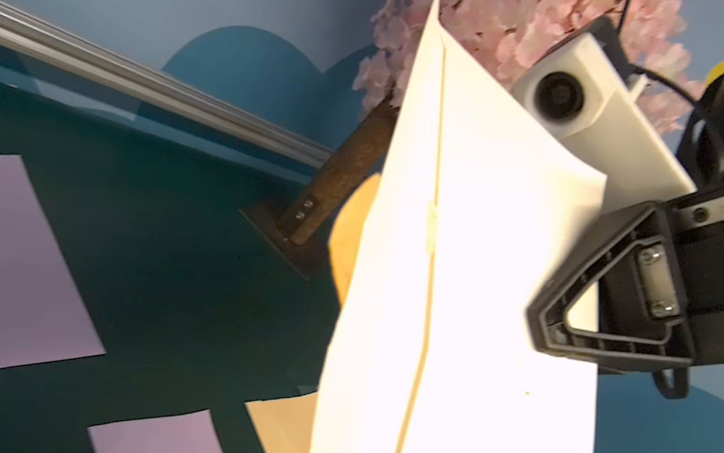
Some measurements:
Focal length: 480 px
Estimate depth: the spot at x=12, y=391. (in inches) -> 11.9 inches.
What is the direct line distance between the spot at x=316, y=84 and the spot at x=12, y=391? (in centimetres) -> 60.5 centimetres.
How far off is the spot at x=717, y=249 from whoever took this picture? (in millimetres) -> 200 millimetres.
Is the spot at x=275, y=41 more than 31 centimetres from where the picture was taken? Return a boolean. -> True
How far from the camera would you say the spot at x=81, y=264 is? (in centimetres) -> 41.7 centimetres.
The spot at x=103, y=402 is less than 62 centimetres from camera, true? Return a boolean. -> True
